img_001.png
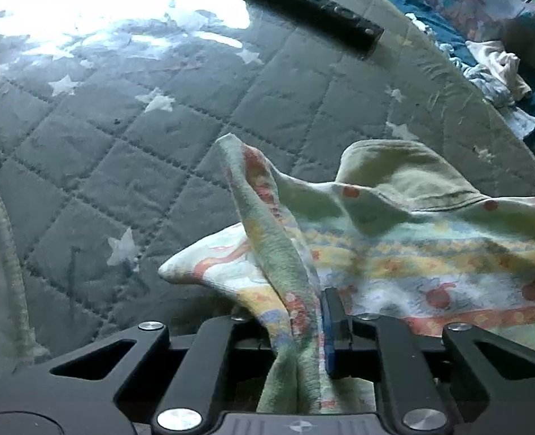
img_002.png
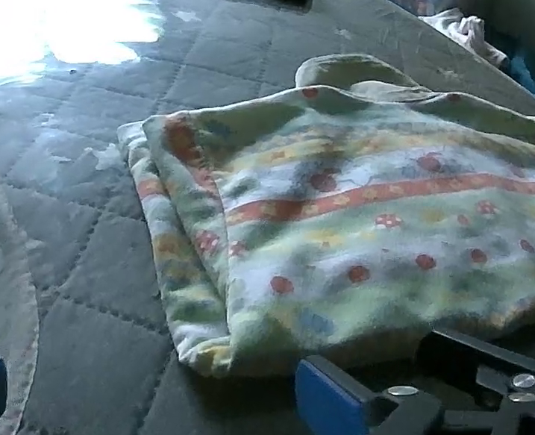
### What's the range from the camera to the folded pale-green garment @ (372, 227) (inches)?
9.7 in.

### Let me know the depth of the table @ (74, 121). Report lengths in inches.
Somewhere near 11.8 in.

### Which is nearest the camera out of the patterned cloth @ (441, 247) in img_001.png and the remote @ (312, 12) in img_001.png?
Closer: the patterned cloth

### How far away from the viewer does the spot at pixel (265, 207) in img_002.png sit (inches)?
The spot at pixel (265, 207) in img_002.png sits about 9.6 in away.

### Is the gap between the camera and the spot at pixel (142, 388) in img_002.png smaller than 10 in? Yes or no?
Yes.

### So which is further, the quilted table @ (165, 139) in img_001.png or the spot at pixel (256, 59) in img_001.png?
The spot at pixel (256, 59) in img_001.png is farther.

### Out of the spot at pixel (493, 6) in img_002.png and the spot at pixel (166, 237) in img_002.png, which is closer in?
The spot at pixel (166, 237) in img_002.png is closer.

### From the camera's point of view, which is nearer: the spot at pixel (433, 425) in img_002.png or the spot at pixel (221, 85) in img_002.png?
Pretty sure it's the spot at pixel (433, 425) in img_002.png.

